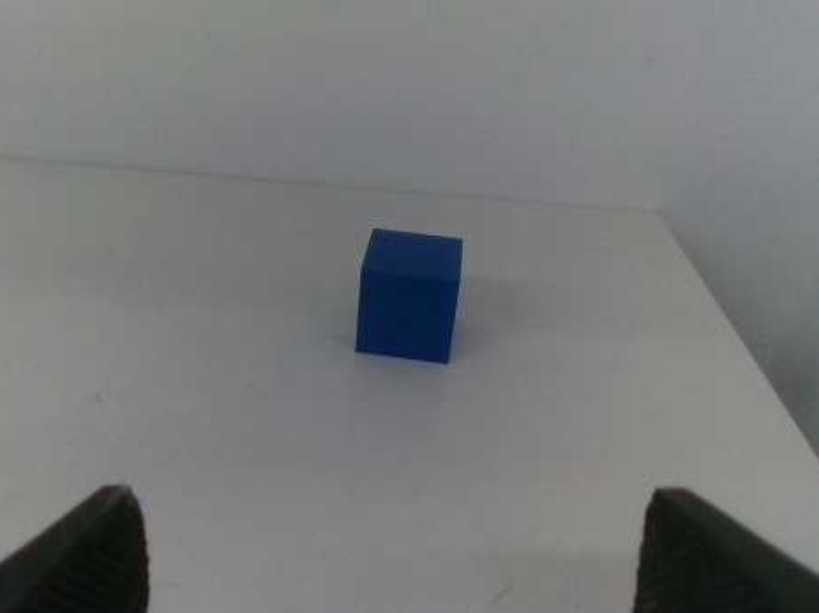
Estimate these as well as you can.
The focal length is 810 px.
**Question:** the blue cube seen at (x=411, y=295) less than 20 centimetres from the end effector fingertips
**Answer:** No.

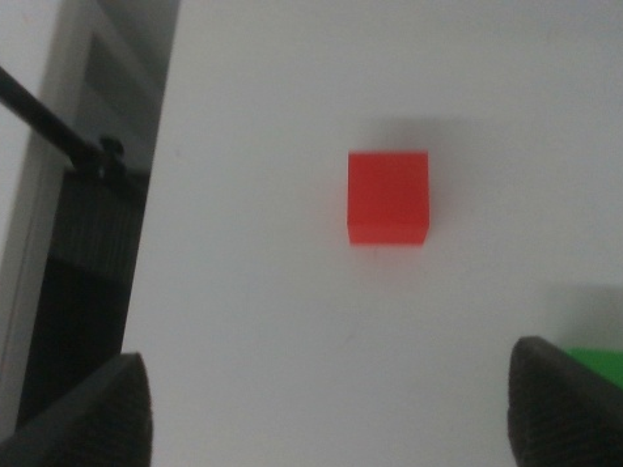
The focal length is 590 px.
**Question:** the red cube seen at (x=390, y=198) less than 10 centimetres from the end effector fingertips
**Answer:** No.

